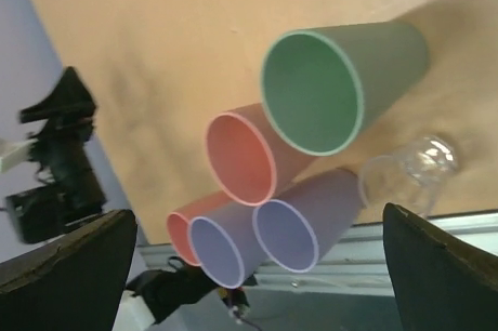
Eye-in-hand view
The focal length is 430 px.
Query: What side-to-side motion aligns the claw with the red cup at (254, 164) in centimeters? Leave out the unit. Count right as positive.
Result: -1
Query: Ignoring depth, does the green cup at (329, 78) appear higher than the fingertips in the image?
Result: yes
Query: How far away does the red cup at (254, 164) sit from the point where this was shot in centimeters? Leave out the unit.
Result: 41
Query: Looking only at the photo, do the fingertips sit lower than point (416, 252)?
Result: no
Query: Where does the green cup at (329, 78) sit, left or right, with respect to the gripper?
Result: right
